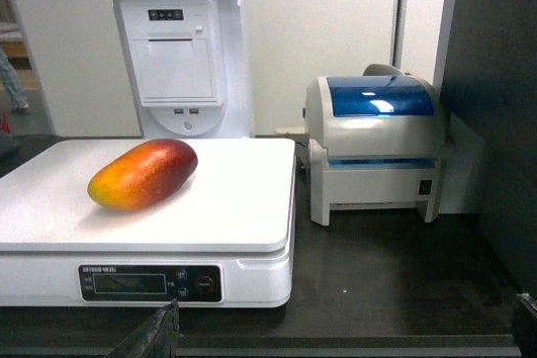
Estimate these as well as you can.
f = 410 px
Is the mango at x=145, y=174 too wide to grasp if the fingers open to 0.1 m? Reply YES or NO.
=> NO
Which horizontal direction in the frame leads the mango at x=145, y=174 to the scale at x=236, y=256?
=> right
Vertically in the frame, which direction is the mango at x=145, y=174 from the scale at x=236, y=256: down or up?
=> up
